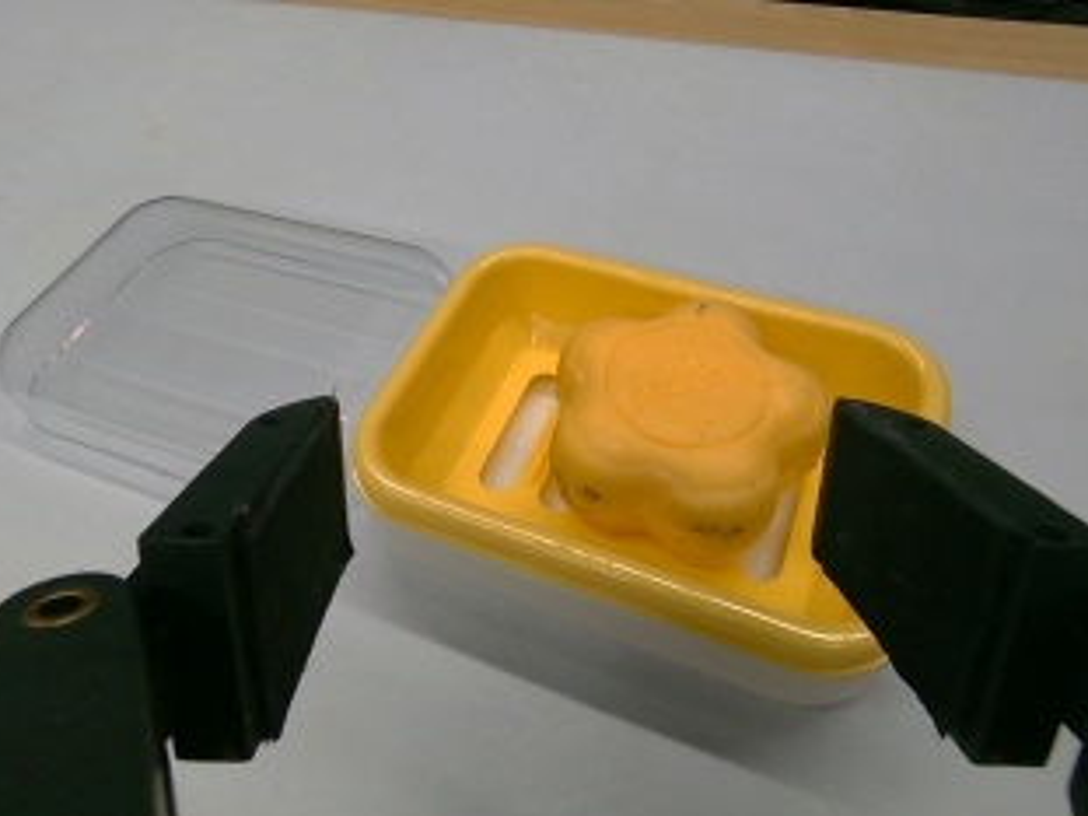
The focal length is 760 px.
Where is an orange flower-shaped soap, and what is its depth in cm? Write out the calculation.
Position in the image: (690, 432)
Opposite edges: (560, 379), (807, 468)
Span in the image = √((807 - 560)² + (468 - 379)²) = 263 px
Real span ≈ 5.9 cm
Distance from the camera = focal length · real span / span in the image = 760 · 5.9 / 263 = 17.0 cm
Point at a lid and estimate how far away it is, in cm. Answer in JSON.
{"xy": [225, 309], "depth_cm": 26.4}
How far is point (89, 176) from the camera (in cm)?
31.9
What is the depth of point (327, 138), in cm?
32.2
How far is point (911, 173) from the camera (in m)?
0.283
